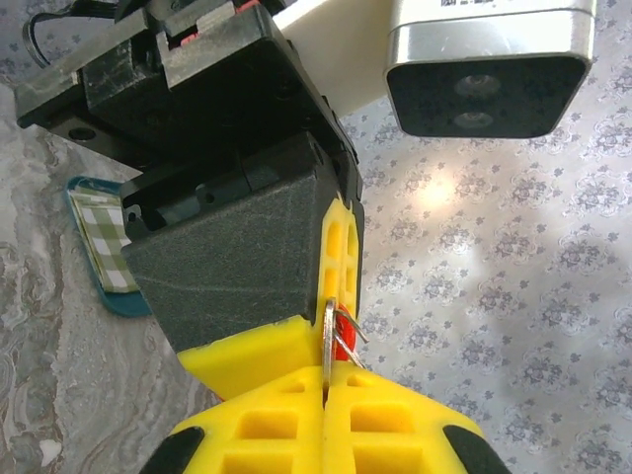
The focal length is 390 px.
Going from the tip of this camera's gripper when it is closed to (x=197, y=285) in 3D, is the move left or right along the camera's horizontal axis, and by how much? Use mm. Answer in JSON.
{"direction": "left", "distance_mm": 31}

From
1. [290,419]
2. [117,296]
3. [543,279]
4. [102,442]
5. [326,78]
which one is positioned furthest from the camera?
[543,279]

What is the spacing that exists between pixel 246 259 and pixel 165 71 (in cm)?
4.4

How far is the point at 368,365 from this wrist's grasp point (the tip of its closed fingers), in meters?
0.621

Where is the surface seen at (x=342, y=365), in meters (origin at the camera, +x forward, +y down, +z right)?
(0.086, 0.029, 0.006)

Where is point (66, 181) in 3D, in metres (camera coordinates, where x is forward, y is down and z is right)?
(0.535, -0.079, -0.351)

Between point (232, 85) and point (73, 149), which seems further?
point (73, 149)

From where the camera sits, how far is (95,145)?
0.102 m

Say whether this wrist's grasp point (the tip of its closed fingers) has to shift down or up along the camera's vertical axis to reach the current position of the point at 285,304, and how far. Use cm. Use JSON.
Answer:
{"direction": "up", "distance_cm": 2.0}

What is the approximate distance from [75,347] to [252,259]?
16.84 inches

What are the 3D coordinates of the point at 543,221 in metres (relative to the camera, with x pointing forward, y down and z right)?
(0.576, -0.024, 0.340)

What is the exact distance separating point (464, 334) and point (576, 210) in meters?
0.246

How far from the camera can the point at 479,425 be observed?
578 millimetres

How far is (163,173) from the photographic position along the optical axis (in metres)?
0.109

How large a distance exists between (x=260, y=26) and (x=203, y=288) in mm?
59

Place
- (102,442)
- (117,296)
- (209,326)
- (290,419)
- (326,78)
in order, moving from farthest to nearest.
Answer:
(117,296) → (102,442) → (326,78) → (209,326) → (290,419)

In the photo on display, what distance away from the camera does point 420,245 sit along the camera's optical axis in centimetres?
66.5

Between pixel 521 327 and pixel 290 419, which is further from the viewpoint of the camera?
pixel 521 327

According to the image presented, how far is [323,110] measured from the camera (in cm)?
10.0

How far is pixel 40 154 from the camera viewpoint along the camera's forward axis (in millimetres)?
526

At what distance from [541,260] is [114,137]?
612 millimetres

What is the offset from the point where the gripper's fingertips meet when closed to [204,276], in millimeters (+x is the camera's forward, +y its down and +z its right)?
(1, -26, -29)

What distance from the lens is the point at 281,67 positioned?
3.16 inches

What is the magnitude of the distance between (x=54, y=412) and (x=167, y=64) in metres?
0.419

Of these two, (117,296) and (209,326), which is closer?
(209,326)

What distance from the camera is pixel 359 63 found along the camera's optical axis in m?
0.111

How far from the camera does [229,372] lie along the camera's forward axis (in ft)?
0.300
